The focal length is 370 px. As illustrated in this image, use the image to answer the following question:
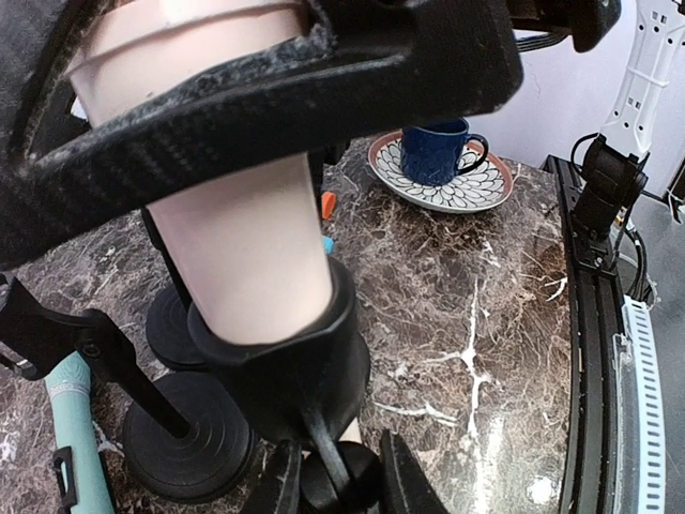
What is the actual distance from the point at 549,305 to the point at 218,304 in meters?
0.386

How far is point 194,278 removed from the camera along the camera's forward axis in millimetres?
73

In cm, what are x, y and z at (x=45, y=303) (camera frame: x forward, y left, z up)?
(33.6, 33.7, -5.2)

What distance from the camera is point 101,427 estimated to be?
25.1cm

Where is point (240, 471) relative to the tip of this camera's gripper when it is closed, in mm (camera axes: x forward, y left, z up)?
(138, 70, -100)

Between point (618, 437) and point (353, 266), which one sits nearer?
point (618, 437)

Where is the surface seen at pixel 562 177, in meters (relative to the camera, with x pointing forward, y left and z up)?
(0.548, -0.401, 0.143)

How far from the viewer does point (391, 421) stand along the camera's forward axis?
27.4cm

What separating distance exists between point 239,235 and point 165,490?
0.821ft

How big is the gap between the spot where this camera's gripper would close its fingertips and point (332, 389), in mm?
20

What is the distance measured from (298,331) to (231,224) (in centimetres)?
3.2

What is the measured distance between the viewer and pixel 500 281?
1.249 feet

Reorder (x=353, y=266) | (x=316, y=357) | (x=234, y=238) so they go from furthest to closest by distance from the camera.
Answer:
(x=353, y=266) → (x=316, y=357) → (x=234, y=238)

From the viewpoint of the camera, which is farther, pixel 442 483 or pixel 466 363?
pixel 466 363

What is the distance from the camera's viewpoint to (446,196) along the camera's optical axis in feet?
1.547

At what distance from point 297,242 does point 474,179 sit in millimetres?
493

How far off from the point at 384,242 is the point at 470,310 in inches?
4.94

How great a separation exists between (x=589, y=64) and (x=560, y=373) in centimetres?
52.5

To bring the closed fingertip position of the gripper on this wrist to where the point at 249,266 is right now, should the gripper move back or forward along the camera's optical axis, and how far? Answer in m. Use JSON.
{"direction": "back", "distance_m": 0.023}

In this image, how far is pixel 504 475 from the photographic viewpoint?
0.235 metres

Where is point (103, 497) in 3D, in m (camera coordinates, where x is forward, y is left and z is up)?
(0.180, 0.157, -0.163)

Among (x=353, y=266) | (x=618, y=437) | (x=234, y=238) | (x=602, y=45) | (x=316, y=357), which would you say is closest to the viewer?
(x=234, y=238)

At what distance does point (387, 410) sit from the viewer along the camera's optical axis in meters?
0.280

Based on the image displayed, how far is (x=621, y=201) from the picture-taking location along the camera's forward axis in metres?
0.362

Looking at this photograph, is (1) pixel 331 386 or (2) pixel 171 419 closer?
(1) pixel 331 386

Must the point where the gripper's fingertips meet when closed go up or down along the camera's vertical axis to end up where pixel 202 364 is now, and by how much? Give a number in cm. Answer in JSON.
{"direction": "down", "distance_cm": 3.6}

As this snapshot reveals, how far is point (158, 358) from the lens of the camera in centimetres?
29.7
